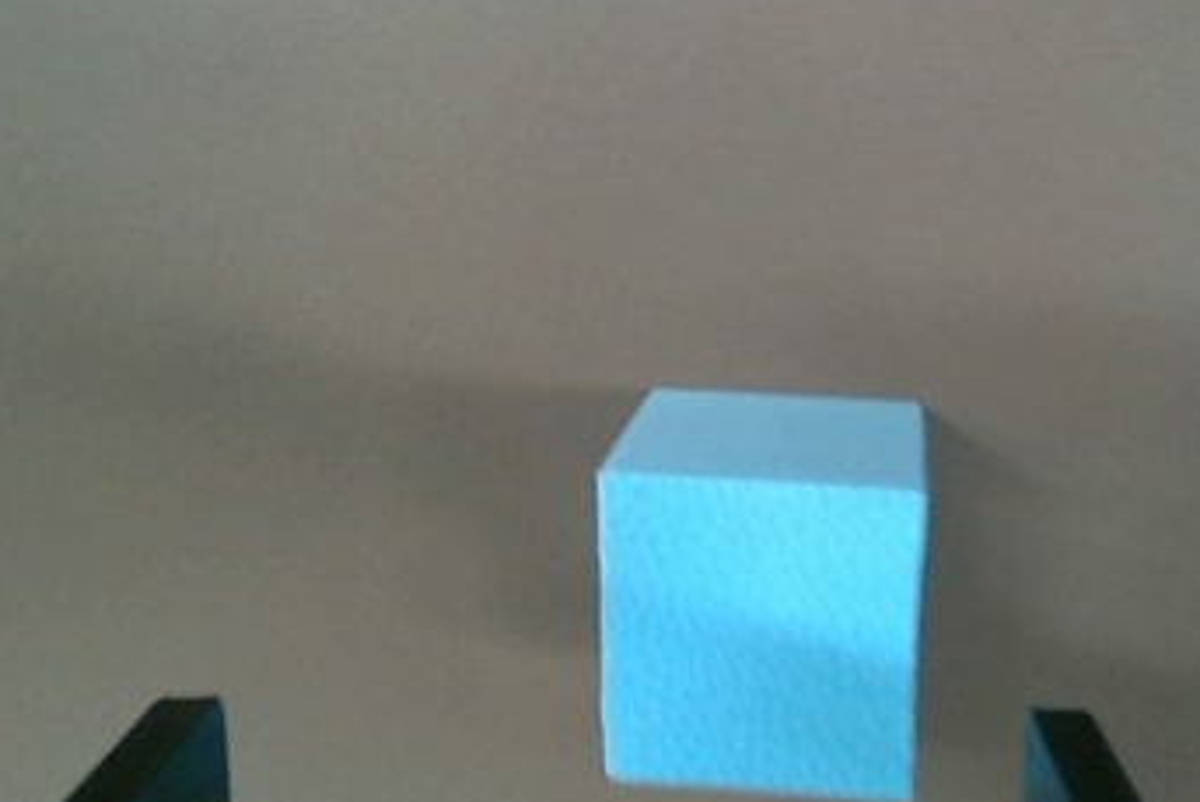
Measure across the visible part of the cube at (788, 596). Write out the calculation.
True size ≈ 5.7 cm
Edges: (601, 587), (922, 604)
Apparent size = √((922 − 601)² + (604 − 587)²) = 321 px
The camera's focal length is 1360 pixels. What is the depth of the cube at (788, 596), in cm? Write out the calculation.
Distance = focal length × true size ÷ apparent size = 1360 × 5.7 ÷ 321 = 24.1 cm
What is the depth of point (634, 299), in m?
0.301
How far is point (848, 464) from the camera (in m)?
0.250
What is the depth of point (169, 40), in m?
0.305
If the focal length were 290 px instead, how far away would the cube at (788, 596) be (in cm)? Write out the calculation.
Distance = focal length × true size ÷ apparent size = 290 × 5.7 ÷ 321 = 5.1 cm
